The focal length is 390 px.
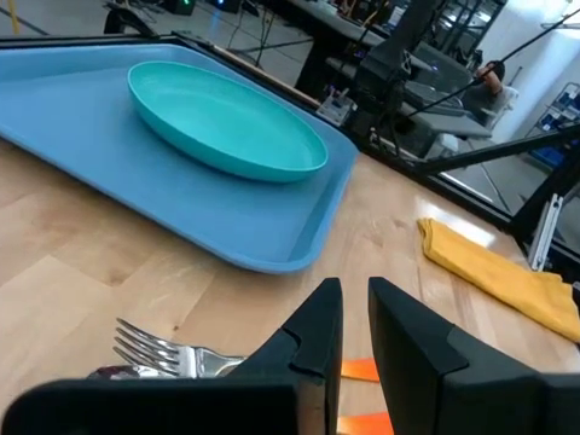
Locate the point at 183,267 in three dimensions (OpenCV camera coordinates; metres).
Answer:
(-0.089, 0.042, 0.335)

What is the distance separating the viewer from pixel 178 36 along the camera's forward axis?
78.8cm

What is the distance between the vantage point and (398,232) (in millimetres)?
567

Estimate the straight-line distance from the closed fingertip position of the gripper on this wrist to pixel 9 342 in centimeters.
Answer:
22.8

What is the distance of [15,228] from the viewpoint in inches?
11.71

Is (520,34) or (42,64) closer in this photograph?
(42,64)

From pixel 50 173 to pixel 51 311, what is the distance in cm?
14.6

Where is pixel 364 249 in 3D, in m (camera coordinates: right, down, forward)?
(0.094, 0.040, 0.485)

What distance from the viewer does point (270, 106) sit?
65.8 cm

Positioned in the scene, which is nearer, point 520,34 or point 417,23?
point 417,23

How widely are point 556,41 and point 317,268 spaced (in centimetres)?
484.6

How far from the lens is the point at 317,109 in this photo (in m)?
0.844

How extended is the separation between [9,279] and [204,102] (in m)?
0.410

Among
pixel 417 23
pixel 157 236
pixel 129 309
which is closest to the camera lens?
pixel 129 309

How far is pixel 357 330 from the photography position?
363 millimetres

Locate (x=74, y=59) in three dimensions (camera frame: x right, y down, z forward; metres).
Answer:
(-0.267, -0.196, 0.503)

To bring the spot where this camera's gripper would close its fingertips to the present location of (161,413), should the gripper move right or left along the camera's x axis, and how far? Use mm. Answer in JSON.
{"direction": "left", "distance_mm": 29}

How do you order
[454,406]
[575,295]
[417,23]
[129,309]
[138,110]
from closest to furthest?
[454,406] < [129,309] < [138,110] < [417,23] < [575,295]

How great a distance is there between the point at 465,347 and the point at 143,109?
1.477ft

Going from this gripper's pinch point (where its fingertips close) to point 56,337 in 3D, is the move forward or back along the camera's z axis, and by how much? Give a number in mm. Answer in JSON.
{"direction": "forward", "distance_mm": 141}

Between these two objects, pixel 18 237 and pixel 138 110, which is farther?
pixel 138 110

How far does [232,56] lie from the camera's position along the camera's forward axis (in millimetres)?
851

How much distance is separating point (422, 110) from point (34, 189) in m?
0.956

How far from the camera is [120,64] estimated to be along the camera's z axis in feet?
1.923

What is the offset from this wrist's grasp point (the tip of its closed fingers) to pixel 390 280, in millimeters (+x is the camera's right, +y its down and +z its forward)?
(102, 54, 344)

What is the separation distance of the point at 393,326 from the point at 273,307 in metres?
0.271

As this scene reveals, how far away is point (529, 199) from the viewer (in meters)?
0.769
